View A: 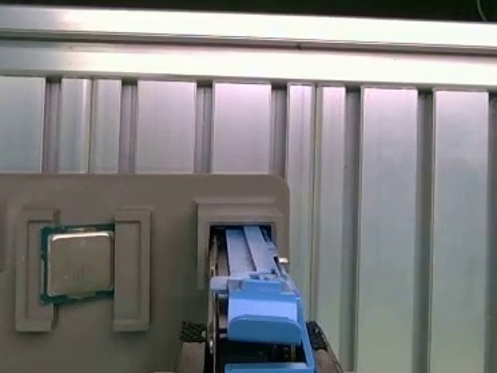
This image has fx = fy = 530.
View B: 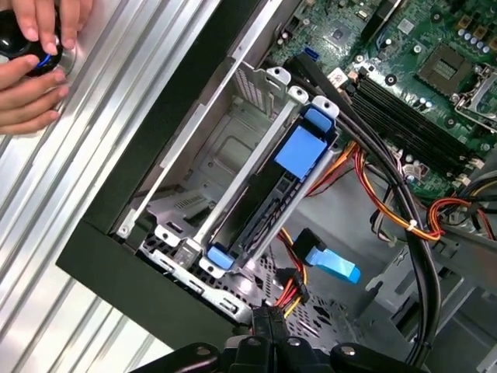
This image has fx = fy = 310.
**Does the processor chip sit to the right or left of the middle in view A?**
left

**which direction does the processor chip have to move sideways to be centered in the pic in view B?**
left

